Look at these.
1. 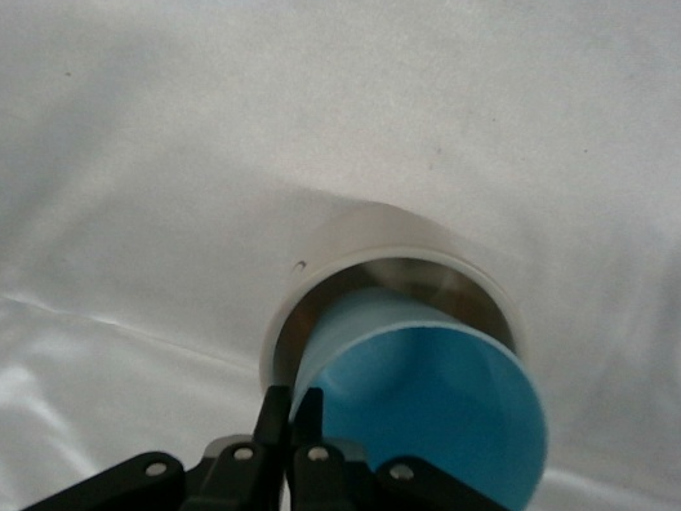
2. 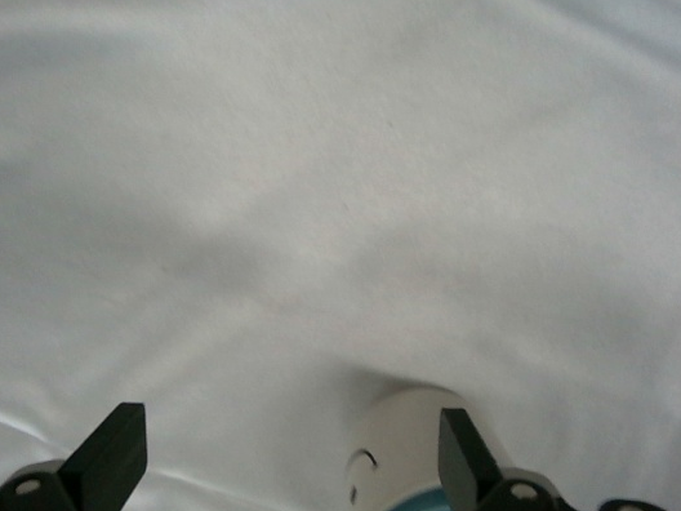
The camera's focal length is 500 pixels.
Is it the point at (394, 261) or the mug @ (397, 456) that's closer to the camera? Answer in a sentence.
The nearer to the camera, of the point at (394, 261) and the mug @ (397, 456), is the mug @ (397, 456).
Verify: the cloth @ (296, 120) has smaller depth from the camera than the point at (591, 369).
Yes
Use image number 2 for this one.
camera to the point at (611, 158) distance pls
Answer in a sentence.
From the lens, the point at (611, 158) is about 25.8 cm away.
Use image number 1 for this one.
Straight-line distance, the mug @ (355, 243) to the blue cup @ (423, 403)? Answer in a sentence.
Measured in 3D, the distance from the mug @ (355, 243) to the blue cup @ (423, 403) is 7.5 cm.
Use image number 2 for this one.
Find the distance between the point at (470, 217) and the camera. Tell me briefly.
The depth of the point at (470, 217) is 26.3 cm.
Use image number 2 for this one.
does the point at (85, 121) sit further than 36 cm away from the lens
No
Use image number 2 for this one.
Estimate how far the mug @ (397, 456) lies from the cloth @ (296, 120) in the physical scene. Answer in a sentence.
The distance from the cloth @ (296, 120) to the mug @ (397, 456) is 16.6 cm.
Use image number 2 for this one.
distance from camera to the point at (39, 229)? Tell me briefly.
The depth of the point at (39, 229) is 25.3 cm.
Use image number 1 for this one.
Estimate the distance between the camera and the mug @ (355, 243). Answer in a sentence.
Relative to the camera, the mug @ (355, 243) sits at a depth of 22.8 cm.
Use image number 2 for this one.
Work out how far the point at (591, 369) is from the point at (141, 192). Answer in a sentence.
The real-world distance between the point at (591, 369) and the point at (141, 192) is approximately 26.4 cm.
